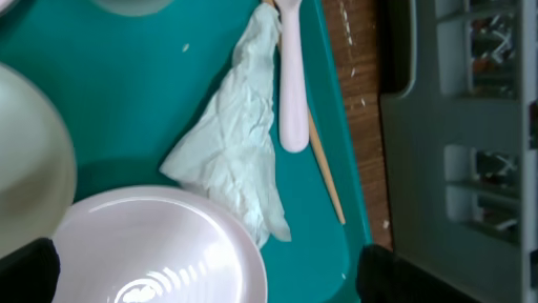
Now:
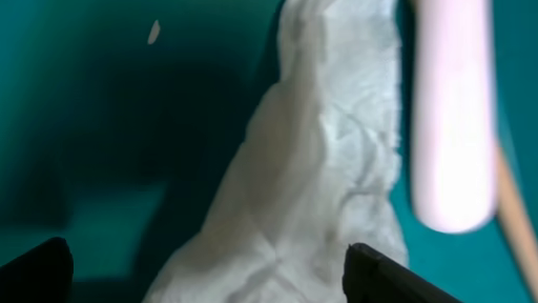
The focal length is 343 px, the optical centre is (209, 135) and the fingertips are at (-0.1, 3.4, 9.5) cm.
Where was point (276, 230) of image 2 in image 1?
[225, 134]
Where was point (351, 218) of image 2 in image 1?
[254, 134]
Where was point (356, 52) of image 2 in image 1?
[259, 67]
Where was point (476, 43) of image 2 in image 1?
[299, 71]
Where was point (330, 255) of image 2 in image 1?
[244, 149]
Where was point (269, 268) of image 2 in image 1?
[220, 151]
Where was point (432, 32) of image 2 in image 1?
[285, 64]
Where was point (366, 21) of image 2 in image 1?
[263, 57]
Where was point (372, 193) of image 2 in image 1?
[262, 126]
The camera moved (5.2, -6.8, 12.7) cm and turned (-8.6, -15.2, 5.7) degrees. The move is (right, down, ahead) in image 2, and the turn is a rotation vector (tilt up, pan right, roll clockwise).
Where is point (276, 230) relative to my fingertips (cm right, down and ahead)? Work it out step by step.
In image 1: (225, 134)
Lens distortion: small
Without the rotation = (225, 134) rotated by (8.6, 15.2, -5.7) degrees = (318, 74)
Disparity in y = 74 - 230 = -156 px
Pixels from centre = 74 - 135 = -61 px
Depth = (focal length × move down - pixels from centre × move ahead) / disparity = (343 × (-6.8) - (-61) × 12.7) / (-156) = (-2332.4 - (-774.7)) / (-156) = -1557.7 / (-156) = 10.0 cm
Right of the camera = (x - centre x) × depth / focal length = (276 - 209) × 10.0 / 343 = 2.0 cm
Down from the camera = (y - centre y) × depth / focal length = (230 - 135) × 10.0 / 343 = 2.8 cm
From the fingertips = (right, down, depth) - fingertips = (2.0, 2.8, 10.0) - (-0.1, 3.4, 9.5) = (2.1, -0.6, 0.5) cm
Would the fingertips close on that exact spot? maybe
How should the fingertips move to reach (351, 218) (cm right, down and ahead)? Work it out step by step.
In image 1: (254, 134)
Lens distortion: small
Without the rotation = (254, 134) rotated by (8.6, 15.2, -5.7) degrees = (351, 70)
Disparity in y = 70 - 218 = -148 px
Pixels from centre = 70 - 135 = -65 px
Depth = (focal length × move down - pixels from centre × move ahead) / disparity = (343 × (-6.8) - (-65) × 12.7) / (-148) = (-2332.4 - (-825.5)) / (-148) = -1506.9 / (-148) = 10.2 cm
Right of the camera = (x - centre x) × depth / focal length = (351 - 209) × 10.2 / 343 = 4.2 cm
Down from the camera = (y - centre y) × depth / focal length = (218 - 135) × 10.2 / 343 = 2.5 cm
From the fingertips = (right, down, depth) - fingertips = (4.2, 2.5, 10.2) - (-0.1, 3.4, 9.5) = (4.3, -0.9, 0.7) cm
Would the fingertips close on that exact spot? maybe
